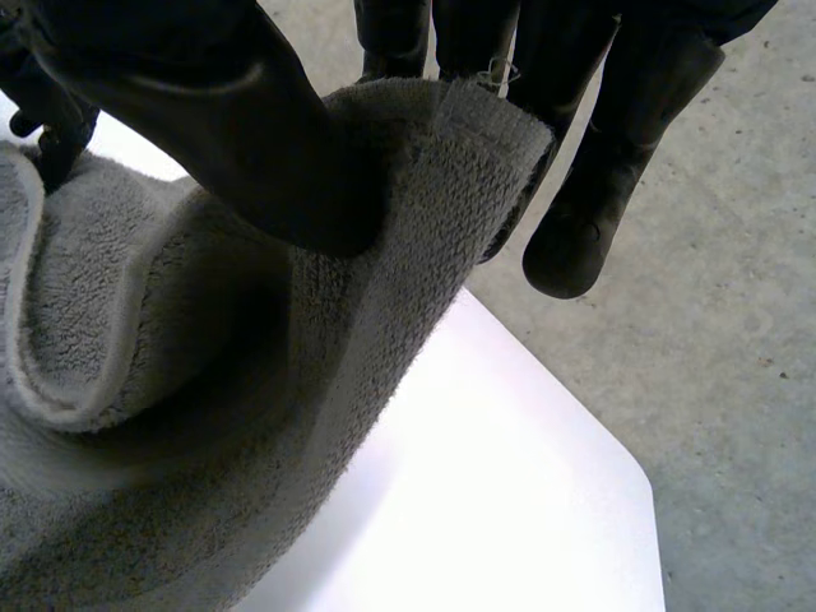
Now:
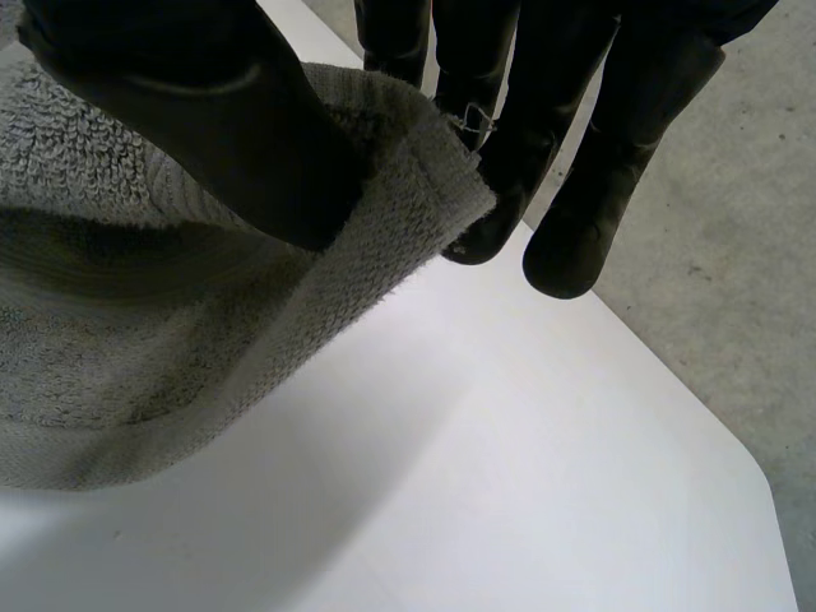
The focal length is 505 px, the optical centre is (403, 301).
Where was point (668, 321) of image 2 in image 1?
[562, 344]
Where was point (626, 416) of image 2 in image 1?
[517, 431]
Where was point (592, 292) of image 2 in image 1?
[495, 319]
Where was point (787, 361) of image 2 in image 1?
[661, 376]
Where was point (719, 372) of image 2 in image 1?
[607, 389]
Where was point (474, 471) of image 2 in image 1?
[362, 485]
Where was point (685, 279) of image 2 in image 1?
[574, 306]
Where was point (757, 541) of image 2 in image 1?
[633, 538]
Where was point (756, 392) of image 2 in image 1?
[638, 405]
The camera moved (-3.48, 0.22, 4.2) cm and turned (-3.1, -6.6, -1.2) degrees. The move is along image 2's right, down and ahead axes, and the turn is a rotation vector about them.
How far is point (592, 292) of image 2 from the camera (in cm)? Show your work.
Same point in image 1: (495, 319)
Lens distortion: small
Without the rotation = (495, 319) rotated by (3.1, 6.6, 1.2) degrees = (556, 294)
Shift in x = 556 − 592 = -36 px
Pixels from centre = 556 − 403 = 153 px
Depth = (focal length × move right − pixels from centre × move ahead) ÷ shift = (505 × (-3.48) − 153 × 4.2) ÷ (-36) = (-1757.4 − 642.6) ÷ (-36) = -2400 ÷ (-36) = 66.7 cm
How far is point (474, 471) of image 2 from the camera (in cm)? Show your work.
Same point in image 1: (362, 485)
Lens distortion: small
Without the rotation = (362, 485) rotated by (3.1, 6.6, 1.2) degrees = (417, 454)
Shift in x = 417 − 474 = -57 px
Pixels from centre = 417 − 403 = 14 px
Depth = (focal length × move right − pixels from centre × move ahead) ÷ shift = (505 × (-3.48) − 14 × 4.2) ÷ (-57) = (-1757.4 − 58.8) ÷ (-57) = -1816.2 ÷ (-57) = 31.9 cm
